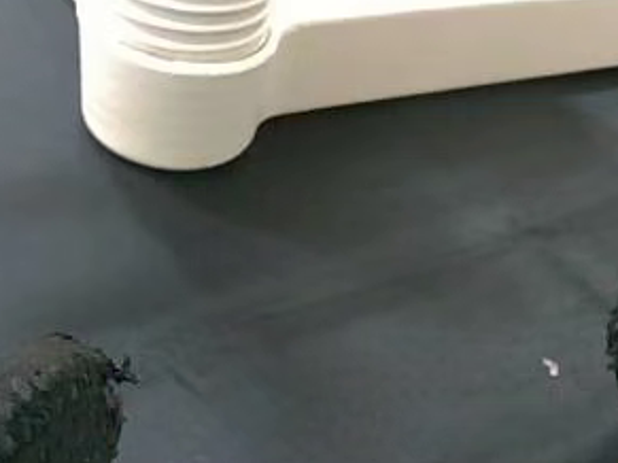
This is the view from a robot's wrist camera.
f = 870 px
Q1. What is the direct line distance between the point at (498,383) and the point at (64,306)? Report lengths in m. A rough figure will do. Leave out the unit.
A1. 0.11

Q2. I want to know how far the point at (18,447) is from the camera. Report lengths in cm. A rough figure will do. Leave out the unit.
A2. 7

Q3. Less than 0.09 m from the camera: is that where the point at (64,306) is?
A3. No.

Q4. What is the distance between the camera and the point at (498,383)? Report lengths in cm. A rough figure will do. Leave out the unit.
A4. 22

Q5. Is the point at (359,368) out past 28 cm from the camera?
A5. No.

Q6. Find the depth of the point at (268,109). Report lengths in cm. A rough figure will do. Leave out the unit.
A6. 27

